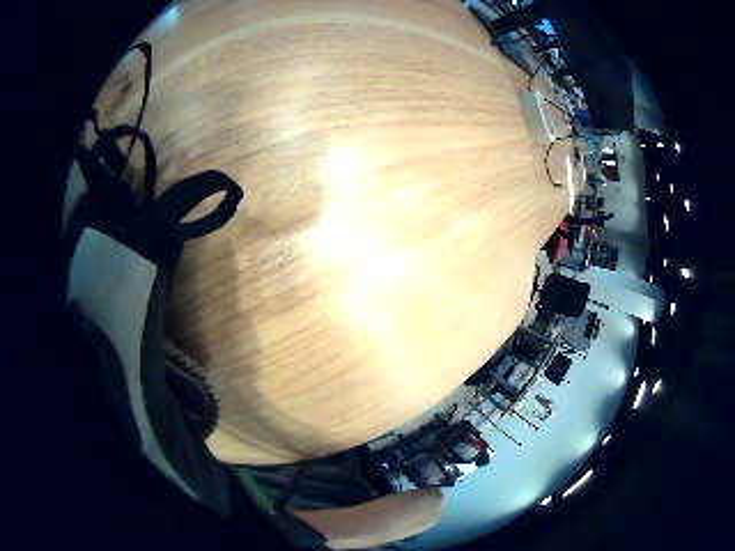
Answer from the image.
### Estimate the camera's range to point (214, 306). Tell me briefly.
Estimated at 4.6 inches.

